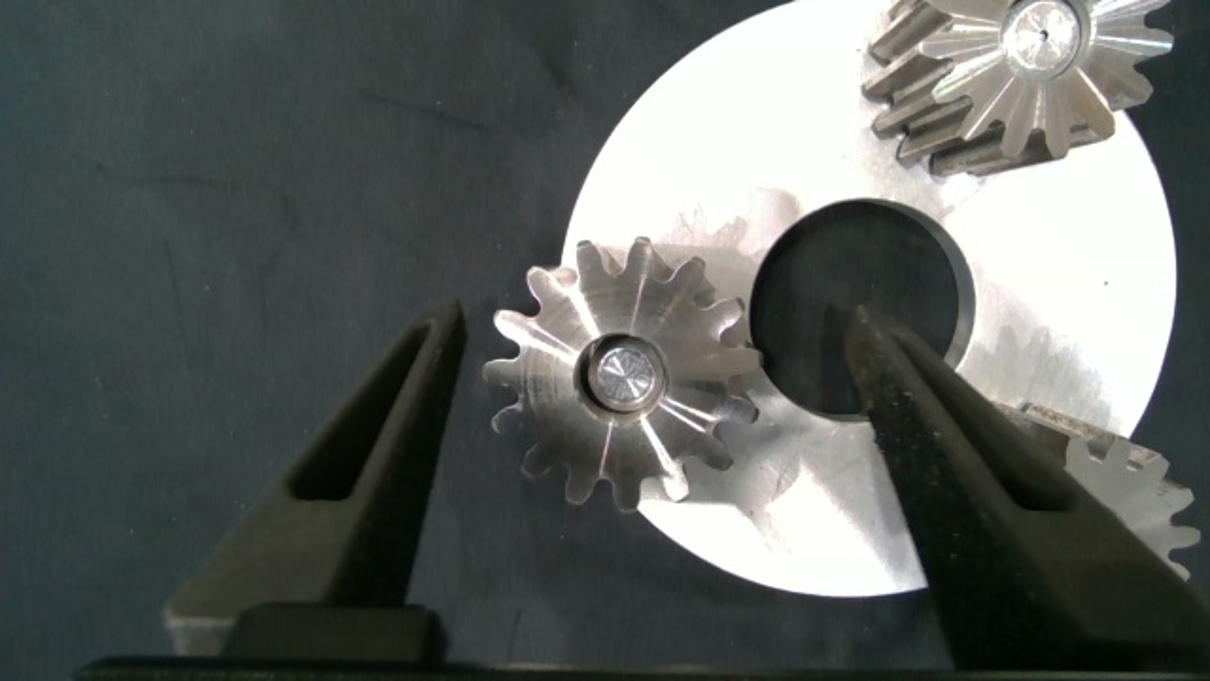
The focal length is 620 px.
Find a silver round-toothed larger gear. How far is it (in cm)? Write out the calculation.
Position in the image: (619, 375)
Edge pixels: (494, 383), (758, 366)
Size in pixels = √((758 − 494)² + (383 − 366)²) = 265 px
Actual size ≈ 4.8 cm
Depth = focal length × actual size ÷ size in pixels = 620 × 4.8 ÷ 265 = 11.2 cm
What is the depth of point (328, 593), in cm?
6.6
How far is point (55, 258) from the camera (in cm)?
15.2
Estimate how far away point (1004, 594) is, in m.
0.074
